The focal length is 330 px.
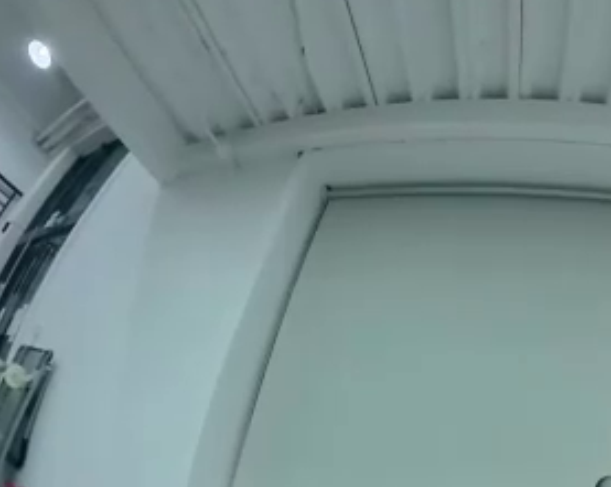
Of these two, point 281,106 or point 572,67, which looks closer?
point 572,67

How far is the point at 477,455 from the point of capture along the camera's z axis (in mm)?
738

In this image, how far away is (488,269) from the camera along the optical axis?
1.137m

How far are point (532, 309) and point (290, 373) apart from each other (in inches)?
37.09

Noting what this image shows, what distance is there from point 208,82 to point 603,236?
6.729ft

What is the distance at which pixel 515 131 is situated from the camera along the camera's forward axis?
4.091 ft

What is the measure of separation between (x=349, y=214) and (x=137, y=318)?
43.67 inches

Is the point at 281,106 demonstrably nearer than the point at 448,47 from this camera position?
No

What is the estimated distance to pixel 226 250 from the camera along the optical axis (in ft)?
5.099

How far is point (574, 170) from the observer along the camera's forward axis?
3.833 feet

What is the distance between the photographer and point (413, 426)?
0.889m

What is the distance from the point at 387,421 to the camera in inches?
36.97

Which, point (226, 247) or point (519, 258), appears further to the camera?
point (226, 247)

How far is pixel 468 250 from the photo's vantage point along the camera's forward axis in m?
1.234

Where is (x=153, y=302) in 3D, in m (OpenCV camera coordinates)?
(-0.717, 0.244, 1.589)

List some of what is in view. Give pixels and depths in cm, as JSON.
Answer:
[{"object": "blind", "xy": [554, 366], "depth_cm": 79.1}]

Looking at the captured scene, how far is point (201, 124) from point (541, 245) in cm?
197.1

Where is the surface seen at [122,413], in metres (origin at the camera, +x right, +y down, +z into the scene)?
(-0.798, 0.629, 1.265)
